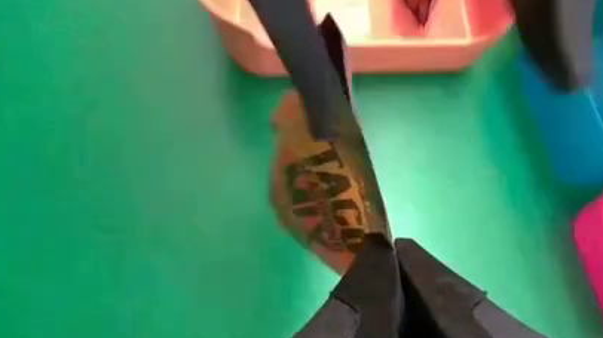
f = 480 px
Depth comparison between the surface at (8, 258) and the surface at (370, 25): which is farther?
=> The surface at (370, 25) is the farther one.
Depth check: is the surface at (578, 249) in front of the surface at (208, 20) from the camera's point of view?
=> Yes
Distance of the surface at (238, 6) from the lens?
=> Around 349 millimeters.
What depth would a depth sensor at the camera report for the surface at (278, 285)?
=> 289 millimeters from the camera.
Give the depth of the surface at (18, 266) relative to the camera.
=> The camera is 292 millimeters from the surface at (18, 266).
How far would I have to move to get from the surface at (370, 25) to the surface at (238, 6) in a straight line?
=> Straight line: 95 millimeters.
